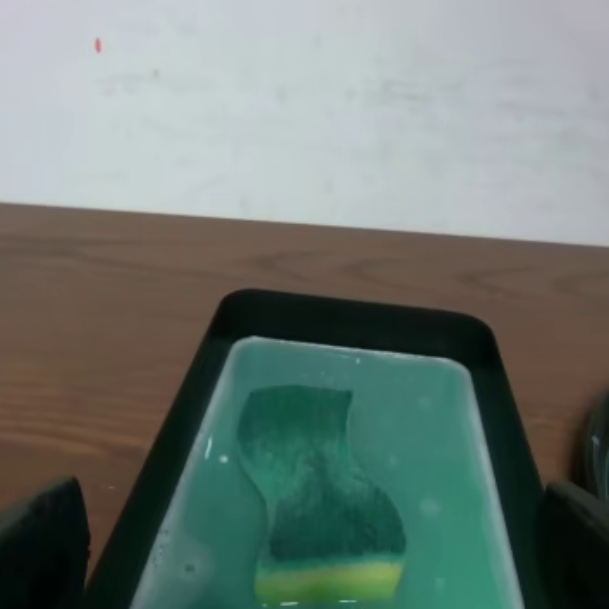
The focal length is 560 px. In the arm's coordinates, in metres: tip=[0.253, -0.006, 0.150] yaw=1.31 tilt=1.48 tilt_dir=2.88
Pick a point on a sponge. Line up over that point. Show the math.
Sponge: pixel (305, 465)
Spot straight below the gripper: below the picture
Error right in the picture ~ 0.007 m
Error up in the picture ~ 0.131 m
Picture right, in the arm's axes = (cos(yaw), sin(yaw)) = (cos(1.31), sin(1.31)) = (0.258, 0.966)
Picture up, in the arm's axes = (-sin(yaw), cos(yaw)) = (-0.966, 0.258)
Move = error right * picture right + error up * picture up = 0.007 * (0.258, 0.966) + 0.131 * (-0.966, 0.258) = (-0.125, 0.041) m
New position = tip + move = (0.253, -0.006) + (-0.125, 0.041) = (0.128, 0.035) m
Length of the move = sqrt((-0.125)**2 + 0.041**2) = 0.132 m
Lined up before the move (within 0.02 m)? 0.132 >= 0.02, so no
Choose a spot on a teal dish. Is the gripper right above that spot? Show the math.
Teal dish: pixel (172, 465)
Spot straight below the gripper: below the picture
Error right in the picture ~ -0.062 m
Error up in the picture ~ 0.148 m
Picture right, in the arm's axes = (cos(yaw), sin(yaw)) = (cos(1.31), sin(1.31)) = (0.258, 0.966)
Picture up, in the arm's axes = (-sin(yaw), cos(yaw)) = (-0.966, 0.258)
Move = error right * picture right + error up * picture up = -0.062 * (0.258, 0.966) + 0.148 * (-0.966, 0.258) = (-0.159, -0.022) m
New position = tip + move = (0.253, -0.006) + (-0.159, -0.022) = (0.094, -0.028) m
Length of the move = sqrt((-0.159)**2 + (-0.022)**2) = 0.161 m
Lined up (within 0.02 m)? 0.161 >= 0.02, so no
